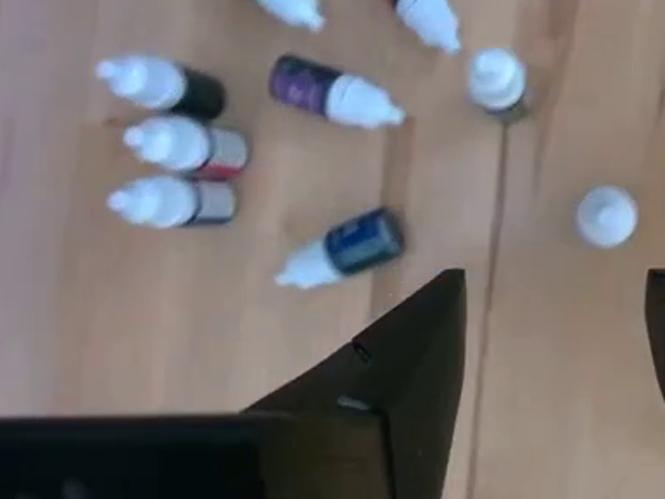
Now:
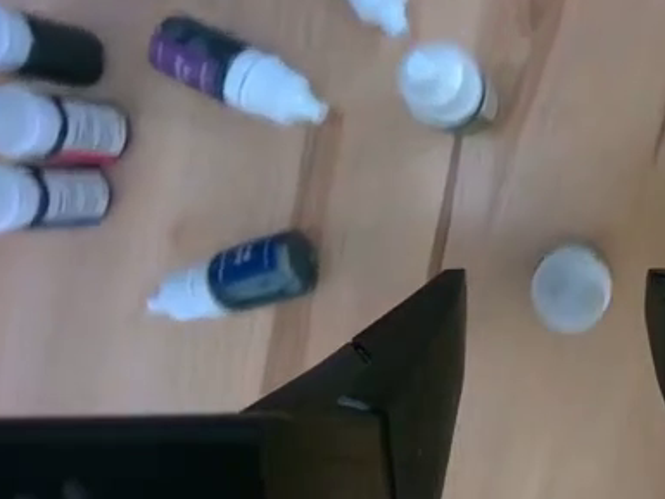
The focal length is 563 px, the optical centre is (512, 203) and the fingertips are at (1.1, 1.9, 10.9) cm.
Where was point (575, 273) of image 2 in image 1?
[611, 197]
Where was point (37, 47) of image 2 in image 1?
[188, 88]
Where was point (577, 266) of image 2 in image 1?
[611, 195]
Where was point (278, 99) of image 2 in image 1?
[367, 110]
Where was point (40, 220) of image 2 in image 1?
[195, 218]
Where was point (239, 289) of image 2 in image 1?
[350, 255]
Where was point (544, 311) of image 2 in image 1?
[587, 232]
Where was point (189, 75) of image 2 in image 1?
[299, 98]
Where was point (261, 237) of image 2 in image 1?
[360, 215]
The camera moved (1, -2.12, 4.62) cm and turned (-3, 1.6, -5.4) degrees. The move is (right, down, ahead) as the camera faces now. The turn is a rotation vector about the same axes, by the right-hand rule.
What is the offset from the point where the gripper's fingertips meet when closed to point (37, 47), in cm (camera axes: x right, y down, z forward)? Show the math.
Match in image 1: (188, 88)
Lens distortion: small
Without the rotation = (188, 88) rotated by (3, -1.6, 5.4) degrees = (176, 23)
Disparity in x = 176 - 37 = 139 px
Pixels from centre = 176 - 512 = -336 px
Depth = (focal length × move right - pixels from centre × move ahead) / disparity = (563 × 1 - (-336) × 4.62) / 139 = (563 - (-1552.32)) / 139 = 2115.32 / 139 = 15.2 cm
Right of the camera ≈ -13.0 cm
Down from the camera ≈ -4.3 cm
Offset = (right, down, depth) - fingertips = (-13.0, -4.3, 15.2) - (1.1, 1.9, 10.9) = (-14.1, -6.2, 4.3) cm
Between the fingers? no
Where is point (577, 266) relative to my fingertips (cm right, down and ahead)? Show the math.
Match in image 1: (611, 195)
Lens distortion: small
Without the rotation = (611, 195) rotated by (3, -1.6, 5.4) degrees = (597, 174)
Disparity in y = 174 - 266 = -92 px
Pixels from centre = 174 - 203 = -29 px
Depth = (focal length × move down - pixels from centre × move ahead) / disparity = (563 × (-2.12) - (-29) × 4.62) / (-92) = (-1193.56 - (-133.98)) / (-92) = -1059.58 / (-92) = 11.5 cm
Right of the camera = (x - centre x) × depth / focal length = (577 - 512) × 11.5 / 563 = 1.3 cm
Down from the camera = (y - centre y) × depth / focal length = (266 - 203) × 11.5 / 563 = 1.3 cm
Offset = (right, down, depth) - fingertips = (1.3, 1.3, 11.5) - (1.1, 1.9, 10.9) = (0.2, -0.6, 0.6) cm
Between the fingers? maybe
